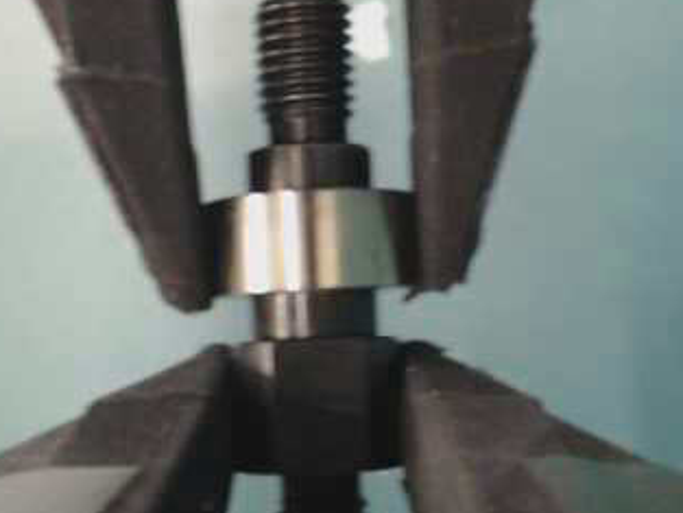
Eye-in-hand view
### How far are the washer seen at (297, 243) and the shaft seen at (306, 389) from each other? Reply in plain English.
As the crow flies, the washer seen at (297, 243) to the shaft seen at (306, 389) is 1.5 cm.

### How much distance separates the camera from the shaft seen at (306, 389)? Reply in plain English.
The photo places the shaft seen at (306, 389) at a depth of 14.9 cm.

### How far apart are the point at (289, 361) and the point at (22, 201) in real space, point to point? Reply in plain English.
The point at (289, 361) and the point at (22, 201) are 17.1 cm apart.

